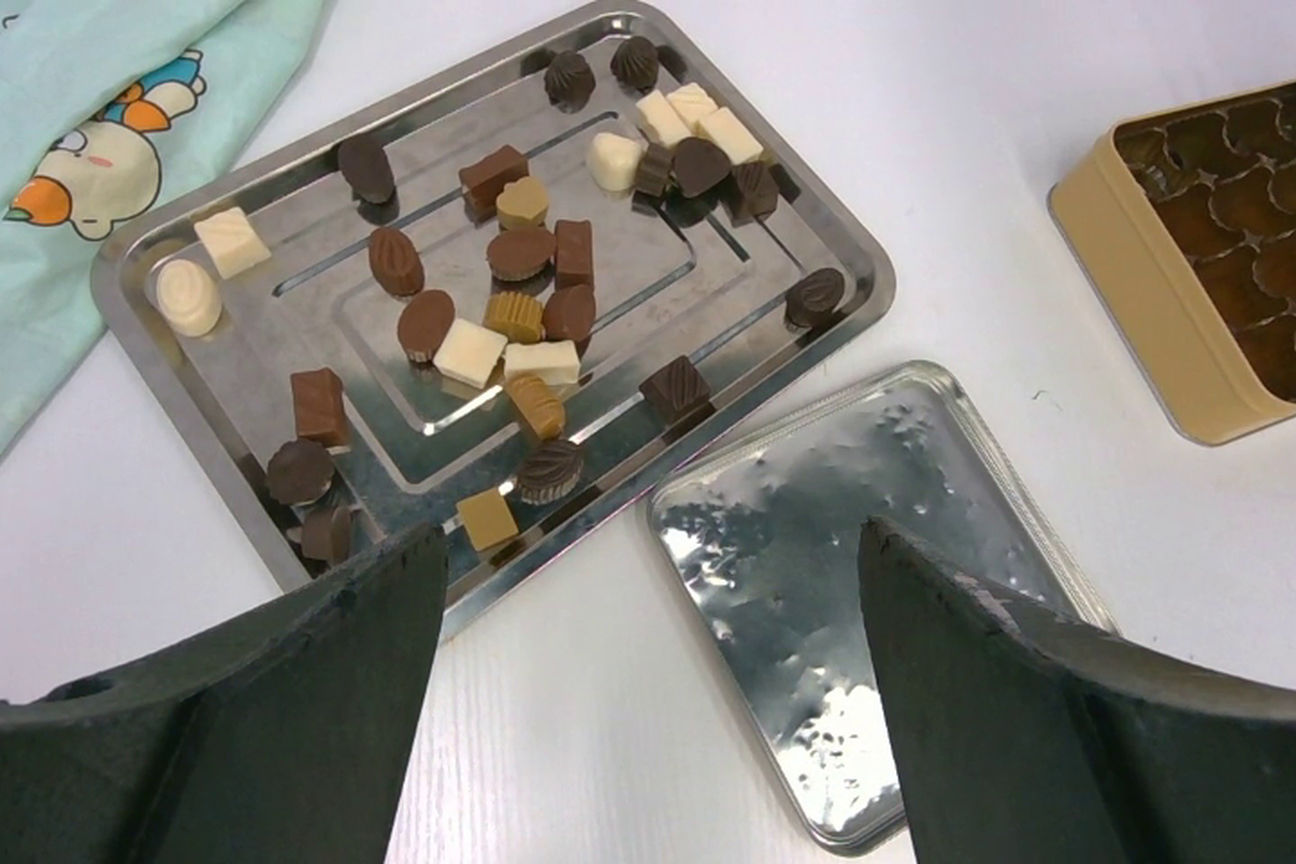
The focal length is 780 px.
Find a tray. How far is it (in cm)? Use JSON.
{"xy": [693, 270], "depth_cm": 42.2}
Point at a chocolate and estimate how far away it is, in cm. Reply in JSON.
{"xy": [301, 468], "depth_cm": 34.2}
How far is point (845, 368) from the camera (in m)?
0.417
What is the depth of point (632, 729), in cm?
34.3
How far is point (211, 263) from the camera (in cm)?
38.3
